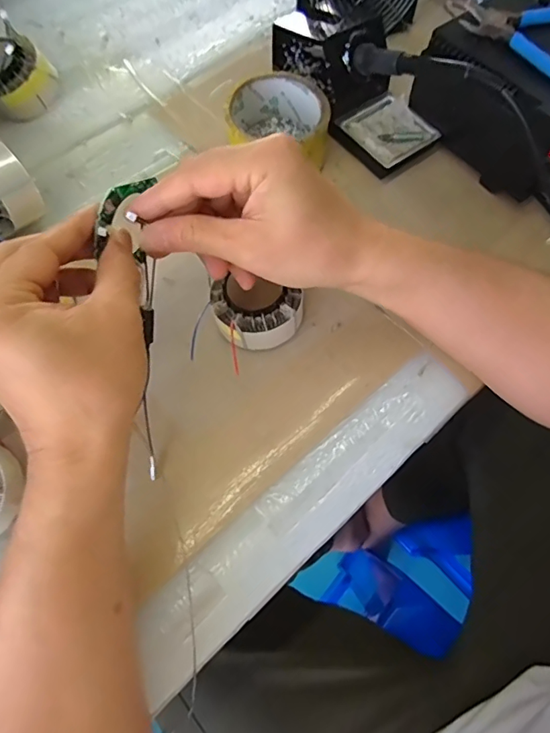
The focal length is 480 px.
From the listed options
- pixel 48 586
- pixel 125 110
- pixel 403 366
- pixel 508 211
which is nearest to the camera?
pixel 48 586

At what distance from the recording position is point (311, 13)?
42.5 cm

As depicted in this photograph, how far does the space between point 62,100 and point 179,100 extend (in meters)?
0.11

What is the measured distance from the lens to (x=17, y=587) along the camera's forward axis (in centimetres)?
22.5

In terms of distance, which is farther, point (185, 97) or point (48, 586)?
point (185, 97)

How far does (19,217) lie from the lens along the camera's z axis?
1.229ft

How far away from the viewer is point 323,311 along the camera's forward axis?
0.37 meters

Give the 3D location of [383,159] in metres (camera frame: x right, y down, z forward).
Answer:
(0.095, -0.179, 0.401)

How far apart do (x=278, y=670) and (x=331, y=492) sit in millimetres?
221

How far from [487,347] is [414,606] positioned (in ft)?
1.25

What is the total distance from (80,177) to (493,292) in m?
0.36

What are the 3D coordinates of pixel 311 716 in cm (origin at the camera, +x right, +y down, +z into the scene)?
(3.3, 29.8, 42.1)

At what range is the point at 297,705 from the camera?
425mm

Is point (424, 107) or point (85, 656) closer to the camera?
point (85, 656)

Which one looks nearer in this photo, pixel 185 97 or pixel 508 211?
pixel 508 211

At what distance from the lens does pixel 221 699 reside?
426 mm

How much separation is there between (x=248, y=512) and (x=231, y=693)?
0.21 meters

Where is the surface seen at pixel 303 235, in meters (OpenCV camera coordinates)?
(0.017, -0.073, 0.262)

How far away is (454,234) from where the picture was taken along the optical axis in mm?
406

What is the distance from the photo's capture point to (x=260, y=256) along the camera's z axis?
266 mm

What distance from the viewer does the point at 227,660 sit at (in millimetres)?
437

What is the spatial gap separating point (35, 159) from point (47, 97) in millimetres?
66

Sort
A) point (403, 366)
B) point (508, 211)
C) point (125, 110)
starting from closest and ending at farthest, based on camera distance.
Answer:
point (403, 366) → point (508, 211) → point (125, 110)
